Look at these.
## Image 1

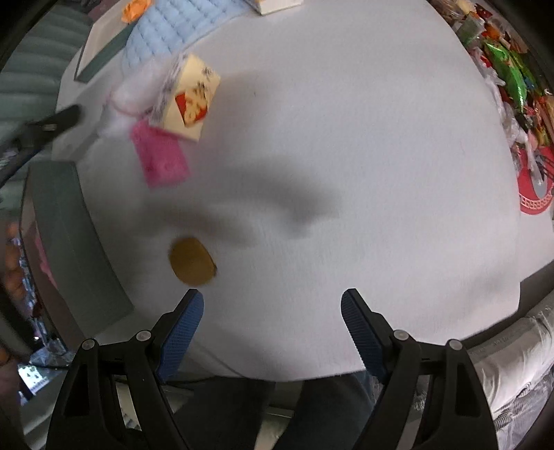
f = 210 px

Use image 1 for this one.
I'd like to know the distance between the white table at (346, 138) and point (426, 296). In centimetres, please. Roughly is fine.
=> They're about 17 cm apart.
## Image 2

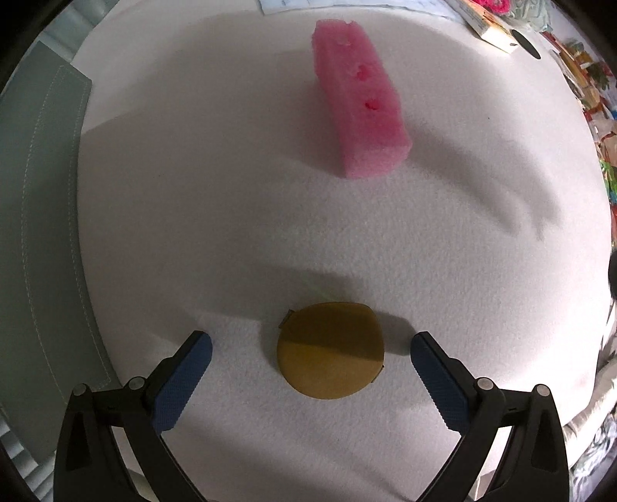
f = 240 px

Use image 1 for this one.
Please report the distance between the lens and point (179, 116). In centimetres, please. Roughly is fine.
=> Approximately 14 cm.
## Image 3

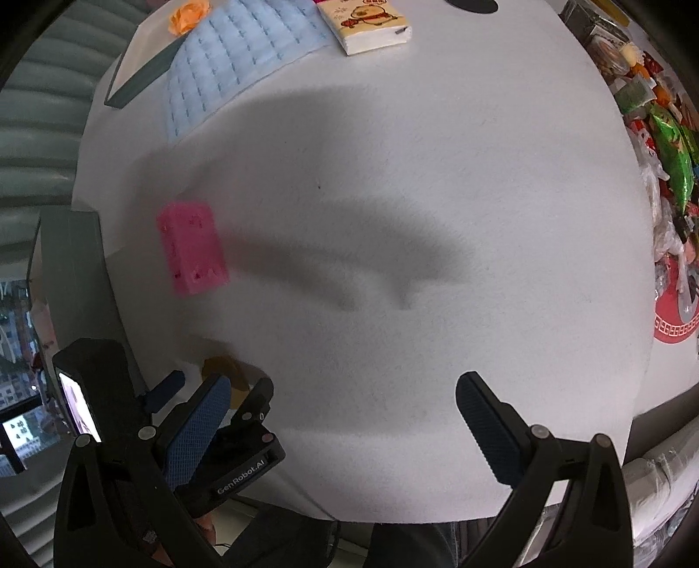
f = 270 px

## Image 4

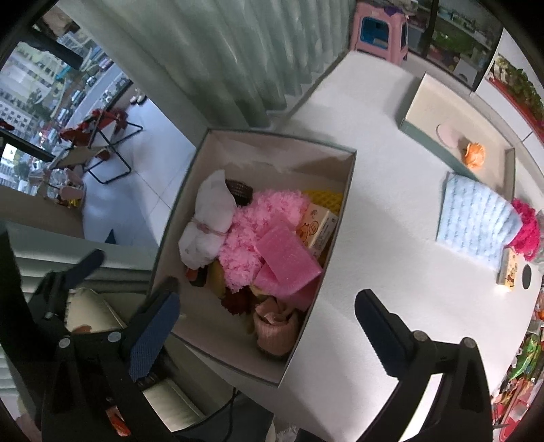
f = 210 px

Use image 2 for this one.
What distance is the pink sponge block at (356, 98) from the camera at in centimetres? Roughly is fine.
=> Approximately 7 cm.
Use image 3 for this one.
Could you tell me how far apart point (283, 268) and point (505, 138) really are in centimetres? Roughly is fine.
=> 17 cm or so.
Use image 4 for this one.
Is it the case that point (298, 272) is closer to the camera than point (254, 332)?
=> yes
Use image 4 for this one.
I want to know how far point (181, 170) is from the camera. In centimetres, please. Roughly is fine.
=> Roughly 109 cm.
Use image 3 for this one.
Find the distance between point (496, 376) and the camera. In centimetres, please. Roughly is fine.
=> It's about 15 cm away.
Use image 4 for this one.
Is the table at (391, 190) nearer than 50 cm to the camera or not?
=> yes
